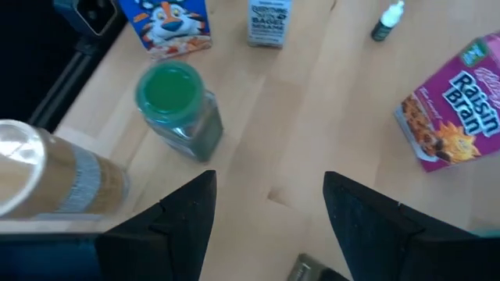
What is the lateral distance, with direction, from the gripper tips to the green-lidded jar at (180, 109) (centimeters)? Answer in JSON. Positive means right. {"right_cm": -5.3}
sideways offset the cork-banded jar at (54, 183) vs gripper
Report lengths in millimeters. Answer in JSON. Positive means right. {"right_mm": -128}
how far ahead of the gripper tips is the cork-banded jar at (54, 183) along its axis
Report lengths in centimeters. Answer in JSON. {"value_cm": 3.7}
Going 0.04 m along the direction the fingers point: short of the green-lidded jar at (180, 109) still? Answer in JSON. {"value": true}
